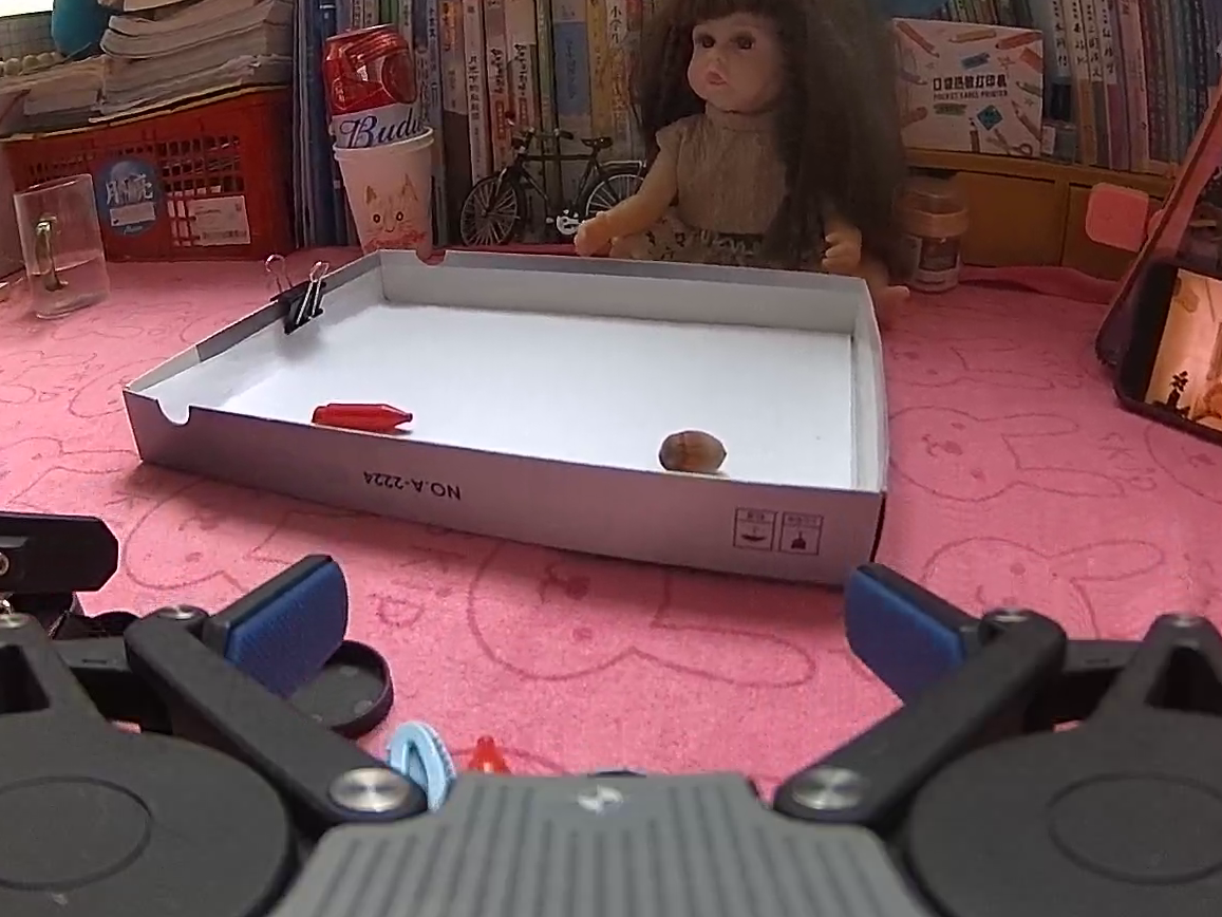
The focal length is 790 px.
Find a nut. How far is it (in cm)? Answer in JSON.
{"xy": [693, 451], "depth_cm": 29.1}
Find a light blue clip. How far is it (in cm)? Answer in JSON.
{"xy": [415, 754], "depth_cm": 16.9}
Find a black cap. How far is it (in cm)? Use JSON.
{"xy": [346, 686], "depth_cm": 19.6}
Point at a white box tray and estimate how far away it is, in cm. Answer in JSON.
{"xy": [508, 490], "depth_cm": 25.0}
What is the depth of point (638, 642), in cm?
21.8
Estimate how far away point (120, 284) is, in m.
0.593
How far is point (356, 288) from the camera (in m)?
0.471
